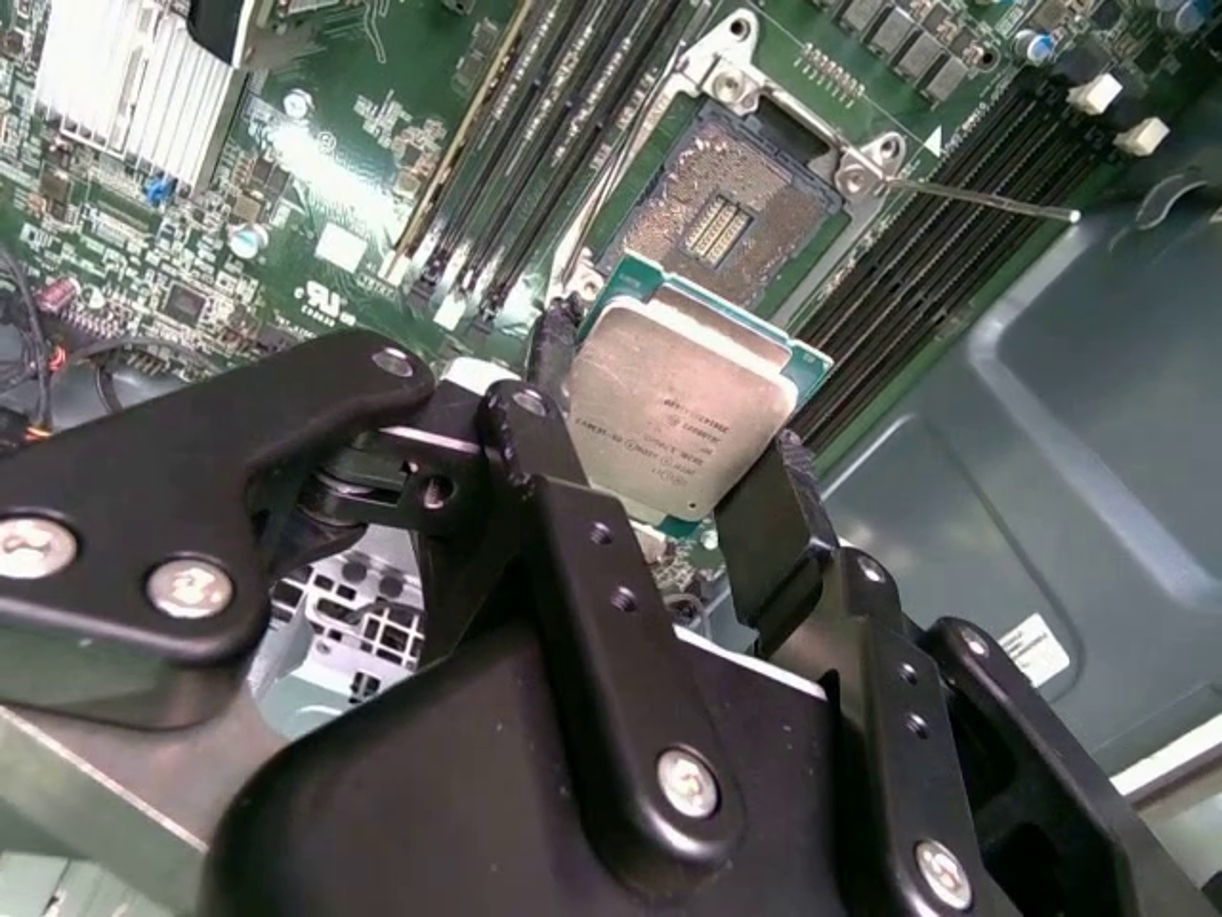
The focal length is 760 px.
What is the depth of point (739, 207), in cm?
22.6
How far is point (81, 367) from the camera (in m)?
0.256
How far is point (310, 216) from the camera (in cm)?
23.0
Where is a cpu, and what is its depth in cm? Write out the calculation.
Position in the image: (682, 405)
Opposite edges: (577, 347), (764, 447)
Apparent span = sqrt((764 - 577)^2 + (447 - 347)^2) = 212 px
Physical span ≈ 4.2 cm
Distance = focal length * physical span / apparent span = 760 * 4.2 / 212 = 15.1 cm
